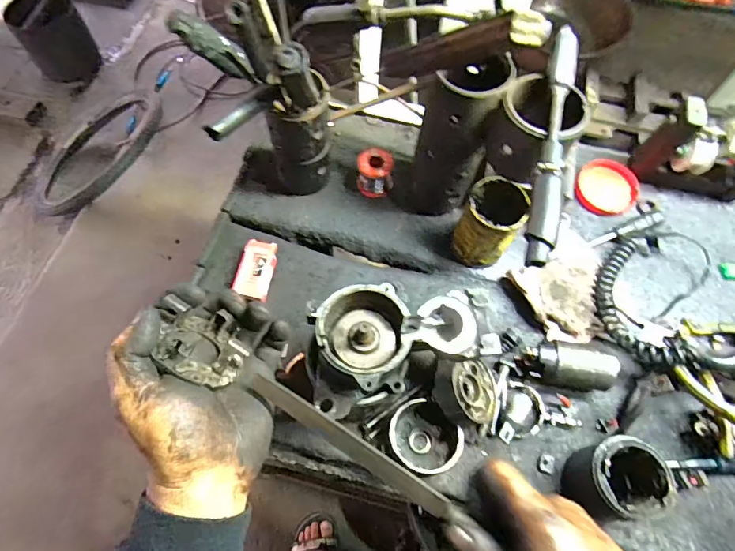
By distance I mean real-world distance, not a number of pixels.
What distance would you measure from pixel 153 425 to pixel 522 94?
1.479 ft

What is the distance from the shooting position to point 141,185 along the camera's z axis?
1527 millimetres

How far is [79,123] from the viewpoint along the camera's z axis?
176.4 centimetres

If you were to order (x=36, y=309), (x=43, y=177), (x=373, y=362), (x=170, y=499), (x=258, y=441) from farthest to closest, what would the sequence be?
(x=43, y=177) > (x=36, y=309) > (x=373, y=362) > (x=258, y=441) > (x=170, y=499)

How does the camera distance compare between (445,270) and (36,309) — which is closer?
(445,270)

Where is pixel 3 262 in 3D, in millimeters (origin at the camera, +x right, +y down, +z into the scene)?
(-1276, -46, 1558)

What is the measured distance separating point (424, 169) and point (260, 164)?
0.820 ft

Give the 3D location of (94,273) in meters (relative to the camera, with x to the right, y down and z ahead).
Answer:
(-0.784, -0.006, 1.277)

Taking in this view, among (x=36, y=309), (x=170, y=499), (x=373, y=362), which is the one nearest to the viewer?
(x=170, y=499)

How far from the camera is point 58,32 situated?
70.11 inches

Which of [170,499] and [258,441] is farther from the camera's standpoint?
[258,441]

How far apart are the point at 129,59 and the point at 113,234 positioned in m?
1.101

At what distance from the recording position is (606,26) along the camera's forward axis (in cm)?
152.1

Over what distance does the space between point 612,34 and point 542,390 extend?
58.69 inches

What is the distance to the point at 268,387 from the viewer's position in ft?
1.001

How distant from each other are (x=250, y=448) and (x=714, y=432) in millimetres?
542

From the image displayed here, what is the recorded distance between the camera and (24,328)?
124.5cm

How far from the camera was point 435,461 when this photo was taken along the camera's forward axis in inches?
20.71

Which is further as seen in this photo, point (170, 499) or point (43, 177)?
point (43, 177)

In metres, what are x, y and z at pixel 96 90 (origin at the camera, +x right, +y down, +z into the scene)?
(-1.138, -0.779, 1.870)

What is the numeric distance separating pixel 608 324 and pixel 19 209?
194.9 centimetres

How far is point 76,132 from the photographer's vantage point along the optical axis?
5.747ft

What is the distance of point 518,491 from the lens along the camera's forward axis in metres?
0.274
